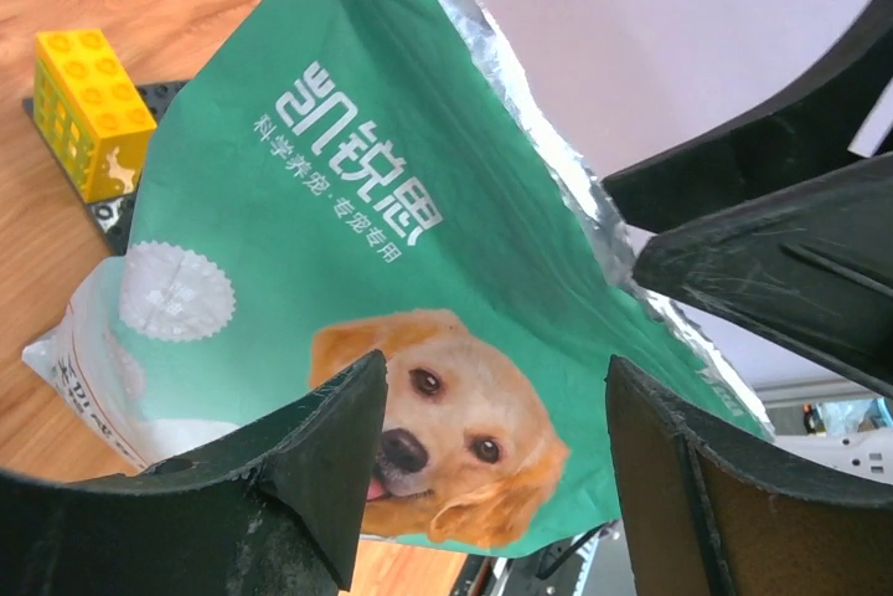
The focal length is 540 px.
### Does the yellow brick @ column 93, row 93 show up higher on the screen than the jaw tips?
Yes

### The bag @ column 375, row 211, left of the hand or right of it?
Left

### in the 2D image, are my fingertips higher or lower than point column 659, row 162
Lower

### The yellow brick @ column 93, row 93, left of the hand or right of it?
Left

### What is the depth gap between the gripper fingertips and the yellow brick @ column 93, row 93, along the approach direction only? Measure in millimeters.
202 mm

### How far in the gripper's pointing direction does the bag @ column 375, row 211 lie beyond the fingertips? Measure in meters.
0.055 m

